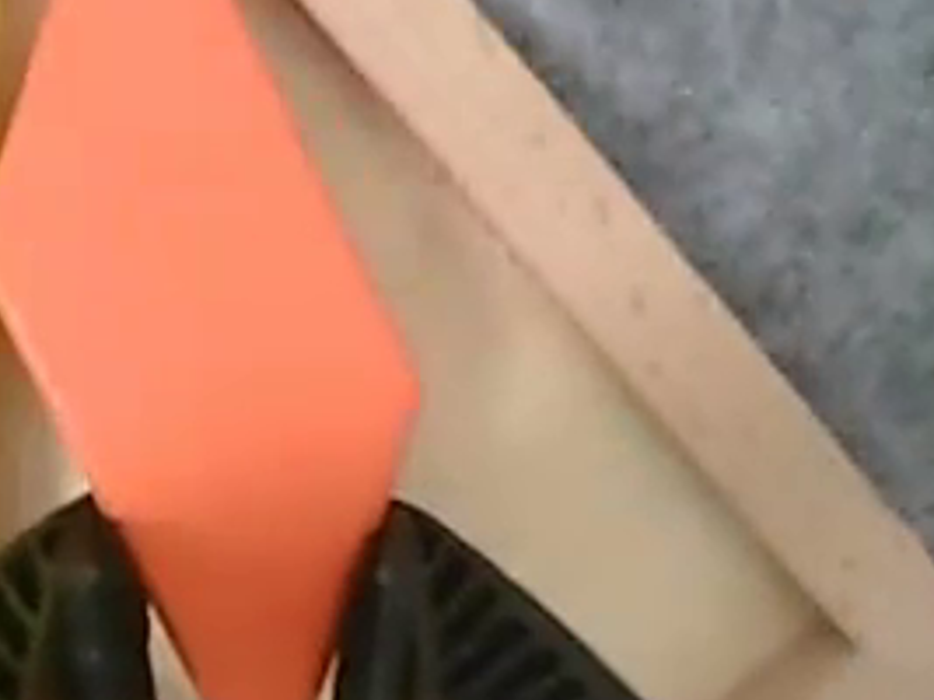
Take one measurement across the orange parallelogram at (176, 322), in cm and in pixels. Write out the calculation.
Real size ≈ 2.5 cm
Endpoints: (43, 387), (352, 238)
Apparent size = √((352 − 43)² + (387 − 238)²) = 343 px
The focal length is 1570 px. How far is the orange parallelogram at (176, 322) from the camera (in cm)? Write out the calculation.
Distance = focal length × real size / apparent size = 1570 × 2.5 / 343 = 11.4 cm
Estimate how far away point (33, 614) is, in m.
0.108
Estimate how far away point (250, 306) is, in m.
0.115
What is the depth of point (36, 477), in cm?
13.3
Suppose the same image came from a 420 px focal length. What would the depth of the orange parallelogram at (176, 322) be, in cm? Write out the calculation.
Distance = focal length × real size / apparent size = 420 × 2.5 / 343 = 3.1 cm
